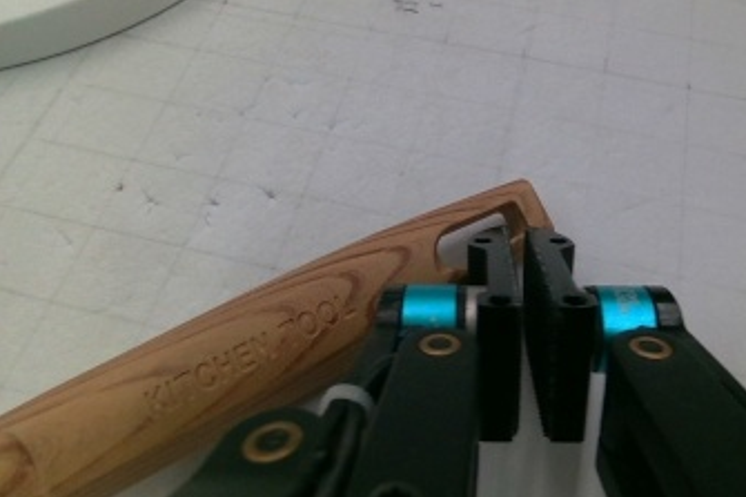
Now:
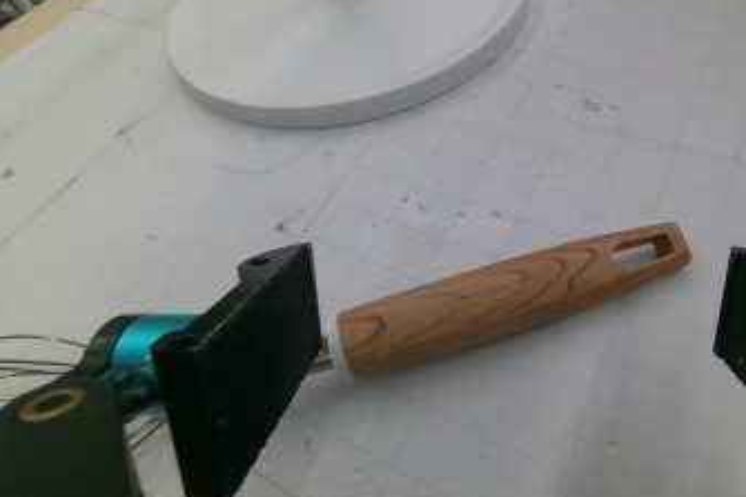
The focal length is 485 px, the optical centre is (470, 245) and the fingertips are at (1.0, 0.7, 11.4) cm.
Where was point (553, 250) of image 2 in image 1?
[341, 256]
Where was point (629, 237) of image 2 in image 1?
[459, 215]
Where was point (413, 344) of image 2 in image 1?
[97, 475]
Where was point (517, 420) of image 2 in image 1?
out of view
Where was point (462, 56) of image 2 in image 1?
out of view
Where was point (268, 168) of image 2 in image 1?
out of view
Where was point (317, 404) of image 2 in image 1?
out of view
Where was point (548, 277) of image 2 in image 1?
[332, 308]
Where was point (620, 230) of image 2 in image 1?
[448, 204]
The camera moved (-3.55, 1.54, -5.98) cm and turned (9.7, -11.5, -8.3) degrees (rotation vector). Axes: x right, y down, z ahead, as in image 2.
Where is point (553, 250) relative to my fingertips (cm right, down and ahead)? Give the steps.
In image 1: (341, 256)
Lens distortion: small
Without the rotation = (341, 256) rotated by (-9.7, 11.5, 8.3) degrees = (434, 326)
Parallax in x = 434 - 553 = -119 px
Pixels from centre = 434 - 470 = -36 px
Depth = (focal length × move right - pixels from centre × move ahead) / parallax = (485 × (-3.55) - (-36) × (-5.98)) / (-119) = (-1721.75 - 215.28) / (-119) = -1937.03 / (-119) = 16.3 cm
Right of the camera = (x - centre x) × depth / focal length = (553 - 470) × 16.3 / 485 = 2.8 cm
Down from the camera = (y - centre y) × depth / focal length = (250 - 245) × 16.3 / 485 = 0.2 cm
Offset = (right, down, depth) - fingertips = (2.8, 0.2, 16.3) - (1.0, 0.7, 11.4) = (1.8, -0.5, 4.9) cm
Would closing now pinch that exact spot? no
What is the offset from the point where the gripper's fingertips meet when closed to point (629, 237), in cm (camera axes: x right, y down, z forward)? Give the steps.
In image 1: (459, 215)
Lens distortion: small
Without the rotation = (459, 215) rotated by (-9.7, 11.5, 8.3) degrees = (556, 303)
Parallax in x = 556 - 629 = -73 px
Pixels from centre = 556 - 470 = 86 px
Depth = (focal length × move right - pixels from centre × move ahead) / parallax = (485 × (-3.55) - 86 × (-5.98)) / (-73) = (-1721.75 - (-514.28)) / (-73) = -1207.47 / (-73) = 16.5 cm
Right of the camera = (x - centre x) × depth / focal length = (629 - 470) × 16.5 / 485 = 5.4 cm
Down from the camera = (y - centre y) × depth / focal length = (237 - 245) × 16.5 / 485 = -0.3 cm
Offset = (right, down, depth) - fingertips = (5.4, -0.3, 16.5) - (1.0, 0.7, 11.4) = (4.4, -1.0, 5.1) cm
Would closing now pinch that exact spot? no
